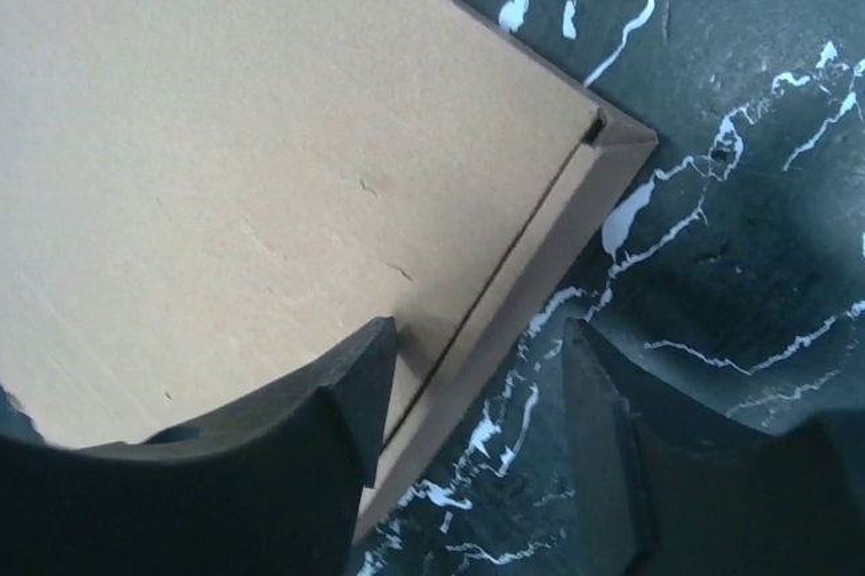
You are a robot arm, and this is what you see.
**Question:** How far forward is the cardboard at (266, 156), measured from the fingertips along where the gripper points?
Options: 0.045 m | 0.023 m
**Answer:** 0.045 m

**Question:** Gripper aimed at the cardboard, within 0.04 m?
Options: Yes | No
**Answer:** No

